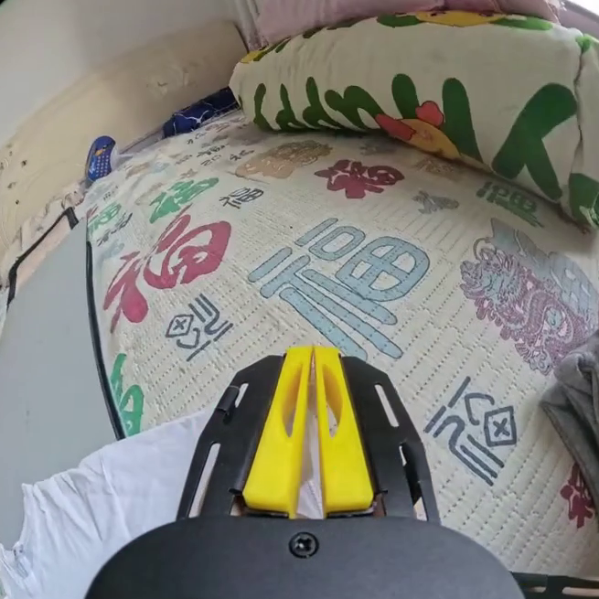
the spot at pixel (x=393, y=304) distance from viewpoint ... 24 centimetres
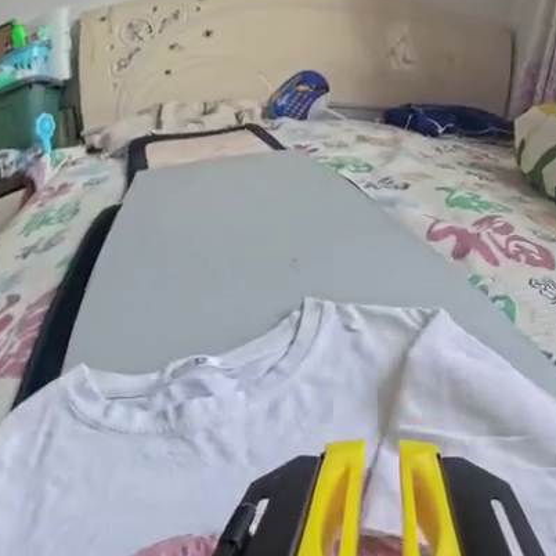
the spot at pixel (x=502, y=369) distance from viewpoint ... 35 centimetres
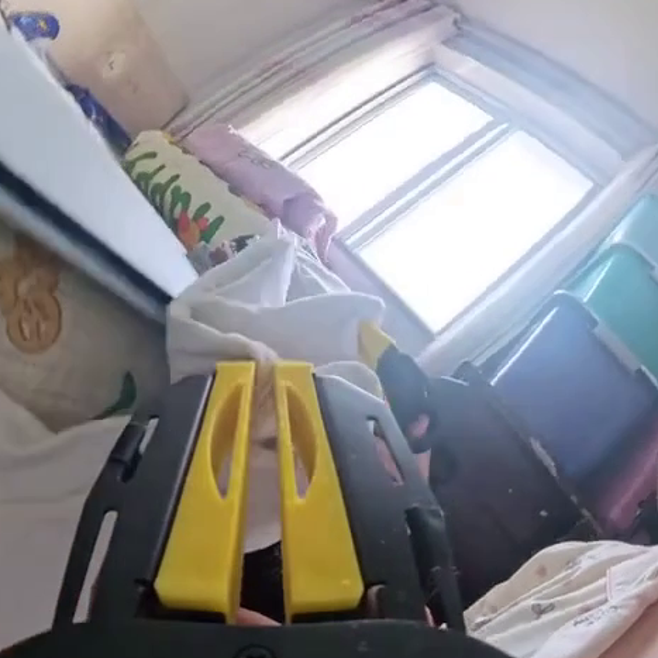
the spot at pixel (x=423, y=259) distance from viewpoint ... 241 centimetres
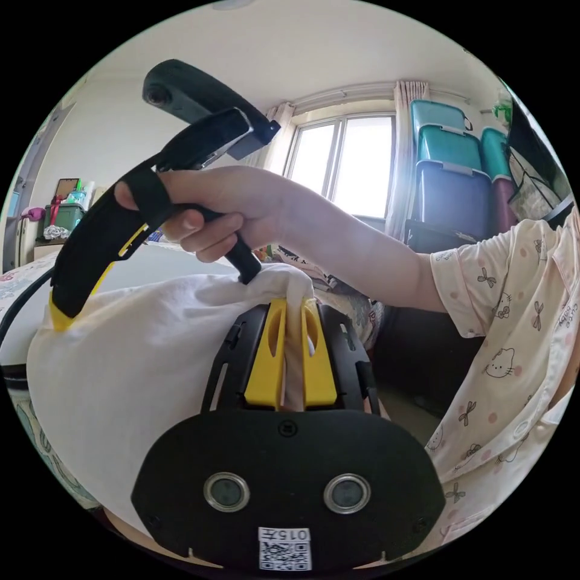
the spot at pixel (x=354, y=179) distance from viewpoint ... 180 centimetres
